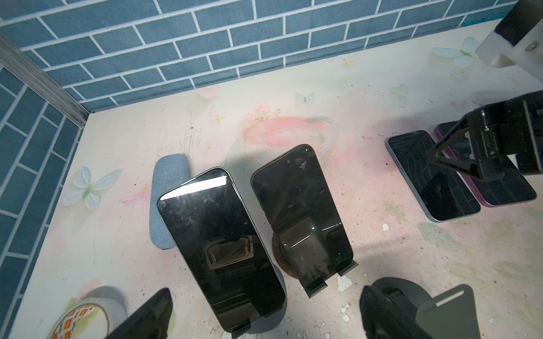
Operator: Which sideways nudge to the tape roll near [91, 319] is the risky one with the dark phone near [447, 201] nearby, left or right from the camera's view?
Robot: right
Operator: If the picture loses rows of pixels from its top, does the tape roll near [91, 319] outlast the dark phone near [447, 201]?
Robot: yes
Operator: If this image were rotated 180 degrees, which side of the dark phone near [447, 201] would the gripper be on, right or left?
Robot: right
